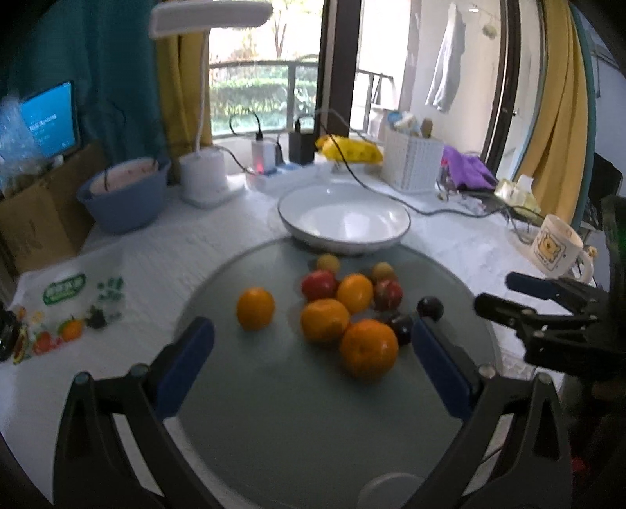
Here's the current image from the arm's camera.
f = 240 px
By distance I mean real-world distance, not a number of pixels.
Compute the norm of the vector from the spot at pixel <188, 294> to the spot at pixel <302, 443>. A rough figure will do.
0.17 m
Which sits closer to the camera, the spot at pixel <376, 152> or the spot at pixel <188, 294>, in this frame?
the spot at pixel <188, 294>
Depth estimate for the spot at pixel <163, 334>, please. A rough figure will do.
0.18 m
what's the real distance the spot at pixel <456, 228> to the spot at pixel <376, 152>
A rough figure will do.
0.24 m
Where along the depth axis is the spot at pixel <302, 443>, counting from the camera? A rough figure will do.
0.12 m
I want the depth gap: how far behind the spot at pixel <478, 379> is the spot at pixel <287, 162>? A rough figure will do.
0.39 m
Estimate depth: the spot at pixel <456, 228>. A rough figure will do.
0.35 m
